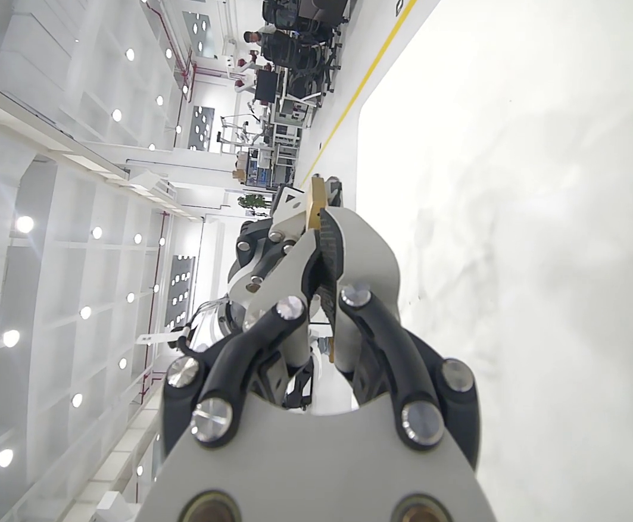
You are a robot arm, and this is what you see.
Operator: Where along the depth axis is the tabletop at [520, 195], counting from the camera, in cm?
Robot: 20.3 cm
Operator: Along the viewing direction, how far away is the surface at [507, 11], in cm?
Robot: 20.3 cm
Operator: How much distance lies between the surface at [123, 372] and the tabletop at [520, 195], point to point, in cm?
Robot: 633.4 cm
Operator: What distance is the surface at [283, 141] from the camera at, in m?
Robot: 5.281 m
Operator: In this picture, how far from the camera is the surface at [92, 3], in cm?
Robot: 289.9 cm
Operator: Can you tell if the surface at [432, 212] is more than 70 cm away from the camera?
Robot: no
